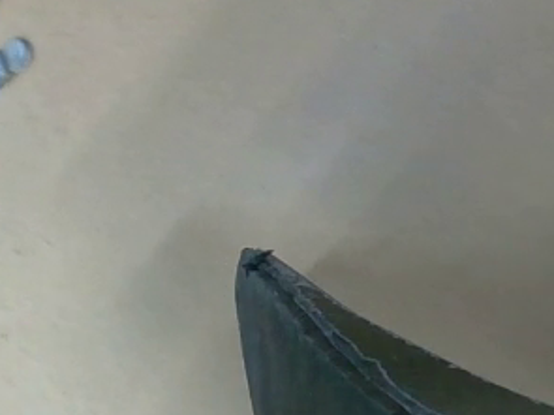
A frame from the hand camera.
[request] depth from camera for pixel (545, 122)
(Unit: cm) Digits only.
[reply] 15.9
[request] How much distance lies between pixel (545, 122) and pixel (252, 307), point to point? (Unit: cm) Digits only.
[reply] 6.4
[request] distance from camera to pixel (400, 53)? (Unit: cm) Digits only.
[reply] 16.4
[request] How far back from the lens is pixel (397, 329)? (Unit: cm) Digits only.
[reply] 16.8
